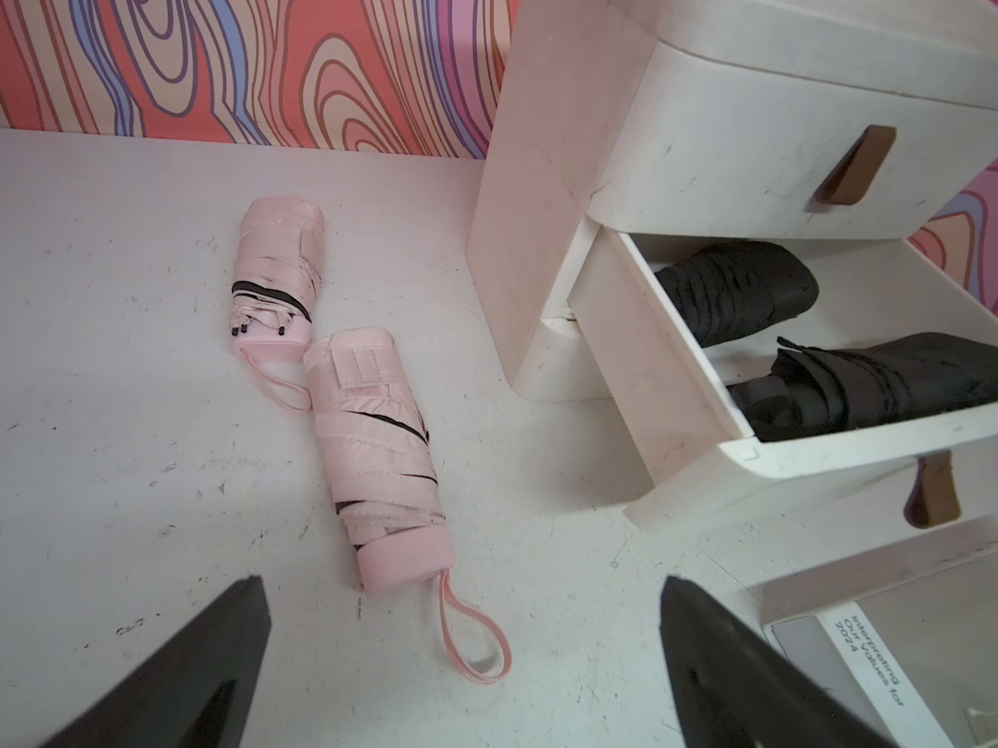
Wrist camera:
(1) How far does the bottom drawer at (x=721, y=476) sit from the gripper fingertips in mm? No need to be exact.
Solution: 127
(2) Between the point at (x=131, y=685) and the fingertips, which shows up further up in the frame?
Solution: the fingertips
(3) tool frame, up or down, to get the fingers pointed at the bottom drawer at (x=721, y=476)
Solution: down
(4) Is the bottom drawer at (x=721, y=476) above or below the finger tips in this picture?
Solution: above
